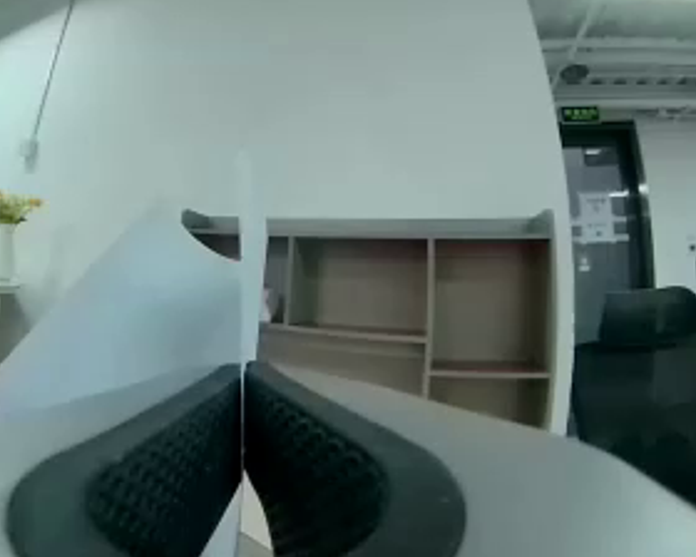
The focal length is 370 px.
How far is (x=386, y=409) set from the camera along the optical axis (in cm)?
8.9

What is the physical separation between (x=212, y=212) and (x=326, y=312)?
44.0 cm

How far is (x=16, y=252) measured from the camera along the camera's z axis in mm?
1186

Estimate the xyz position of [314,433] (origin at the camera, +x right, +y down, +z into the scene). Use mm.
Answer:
(-6, 35, 85)

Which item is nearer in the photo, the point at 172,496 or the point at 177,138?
the point at 172,496

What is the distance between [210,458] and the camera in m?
0.092

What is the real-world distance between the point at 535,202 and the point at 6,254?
163.4 cm

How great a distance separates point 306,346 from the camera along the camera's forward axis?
98.3 centimetres

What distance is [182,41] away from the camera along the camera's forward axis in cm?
107.9

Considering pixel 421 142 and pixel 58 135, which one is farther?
pixel 58 135

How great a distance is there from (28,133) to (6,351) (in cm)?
100.2

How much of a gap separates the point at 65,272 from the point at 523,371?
1.427m

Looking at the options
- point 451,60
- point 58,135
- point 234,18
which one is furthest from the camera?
point 58,135

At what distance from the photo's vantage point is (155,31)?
110.5cm

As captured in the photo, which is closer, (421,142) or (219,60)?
(421,142)

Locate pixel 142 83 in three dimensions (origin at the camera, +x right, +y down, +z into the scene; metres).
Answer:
(-0.738, -0.704, 1.104)

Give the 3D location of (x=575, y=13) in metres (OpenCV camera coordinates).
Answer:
(1.506, -1.482, 1.879)

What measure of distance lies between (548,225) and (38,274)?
1654 millimetres

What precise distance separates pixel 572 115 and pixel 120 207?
301.5 cm

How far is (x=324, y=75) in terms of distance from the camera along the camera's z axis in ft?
3.253

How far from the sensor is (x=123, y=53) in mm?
1127

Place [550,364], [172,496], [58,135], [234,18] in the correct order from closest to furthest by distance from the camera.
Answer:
[172,496] < [550,364] < [234,18] < [58,135]

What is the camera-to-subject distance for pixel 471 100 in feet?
3.043
